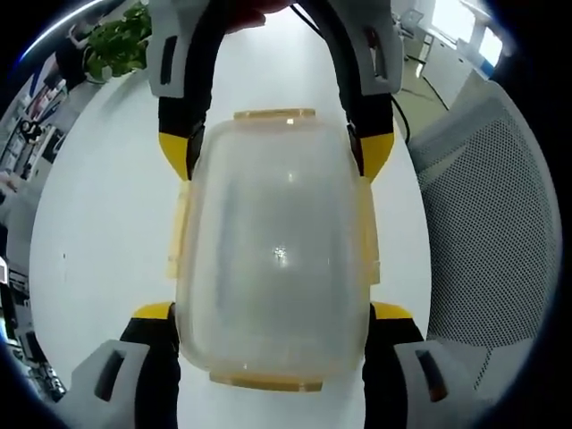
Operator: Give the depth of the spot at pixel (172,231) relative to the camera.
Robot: roughly 0.183 m
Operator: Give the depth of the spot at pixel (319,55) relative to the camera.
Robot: roughly 0.284 m
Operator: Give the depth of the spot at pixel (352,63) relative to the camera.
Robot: roughly 0.068 m
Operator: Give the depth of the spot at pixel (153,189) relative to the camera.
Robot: roughly 0.202 m
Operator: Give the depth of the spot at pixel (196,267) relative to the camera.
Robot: roughly 0.137 m
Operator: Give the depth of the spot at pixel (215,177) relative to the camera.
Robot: roughly 0.161 m
